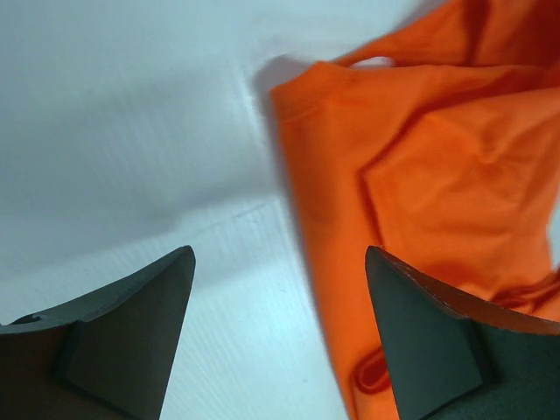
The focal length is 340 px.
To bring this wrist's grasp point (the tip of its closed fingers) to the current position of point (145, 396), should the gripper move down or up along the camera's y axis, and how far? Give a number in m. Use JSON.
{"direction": "down", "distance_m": 0.035}

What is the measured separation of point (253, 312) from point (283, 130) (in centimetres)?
9.8

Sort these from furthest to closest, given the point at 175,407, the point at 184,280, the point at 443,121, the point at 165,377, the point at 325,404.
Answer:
the point at 325,404, the point at 175,407, the point at 443,121, the point at 184,280, the point at 165,377

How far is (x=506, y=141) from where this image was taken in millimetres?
175

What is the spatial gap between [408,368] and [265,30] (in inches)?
5.17

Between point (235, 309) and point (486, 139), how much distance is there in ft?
0.514

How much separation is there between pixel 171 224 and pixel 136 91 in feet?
0.183

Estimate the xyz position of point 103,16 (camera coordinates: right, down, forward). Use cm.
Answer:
(-5.6, -6.9, 11.5)

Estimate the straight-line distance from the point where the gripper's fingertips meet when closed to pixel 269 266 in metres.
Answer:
0.030

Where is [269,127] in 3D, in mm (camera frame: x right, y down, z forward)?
(-1, -41, 150)

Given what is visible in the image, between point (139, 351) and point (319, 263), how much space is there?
0.108m

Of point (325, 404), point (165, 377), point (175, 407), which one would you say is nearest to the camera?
point (165, 377)

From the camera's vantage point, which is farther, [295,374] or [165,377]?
[295,374]

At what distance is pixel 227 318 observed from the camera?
183mm

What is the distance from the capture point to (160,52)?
12.5 centimetres

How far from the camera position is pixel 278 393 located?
0.222 meters

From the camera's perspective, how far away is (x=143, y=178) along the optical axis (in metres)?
0.140

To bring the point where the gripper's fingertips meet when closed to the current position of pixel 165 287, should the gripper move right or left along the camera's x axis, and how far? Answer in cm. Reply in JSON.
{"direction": "left", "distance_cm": 3.4}

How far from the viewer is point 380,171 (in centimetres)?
16.3

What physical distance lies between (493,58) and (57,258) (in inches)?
8.67

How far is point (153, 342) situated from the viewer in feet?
0.351

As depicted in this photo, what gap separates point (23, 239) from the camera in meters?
0.133

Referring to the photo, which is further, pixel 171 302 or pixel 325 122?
pixel 325 122

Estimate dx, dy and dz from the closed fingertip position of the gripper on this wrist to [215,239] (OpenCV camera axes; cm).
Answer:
(-2.5, -0.8, 1.3)

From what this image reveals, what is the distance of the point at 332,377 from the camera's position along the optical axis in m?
0.234

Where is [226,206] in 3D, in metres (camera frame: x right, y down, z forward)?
(-0.021, -0.006, 0.158)

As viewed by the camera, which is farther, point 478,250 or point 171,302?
point 478,250
